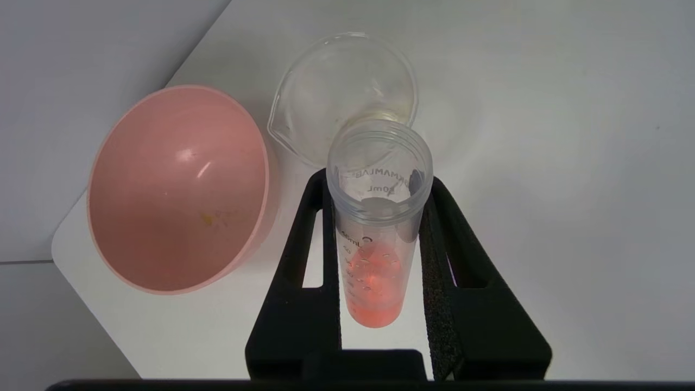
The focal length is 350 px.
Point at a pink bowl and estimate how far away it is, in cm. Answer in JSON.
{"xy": [182, 208], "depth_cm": 31.1}
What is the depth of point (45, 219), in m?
0.339
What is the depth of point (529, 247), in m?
0.257
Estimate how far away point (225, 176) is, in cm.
31.5
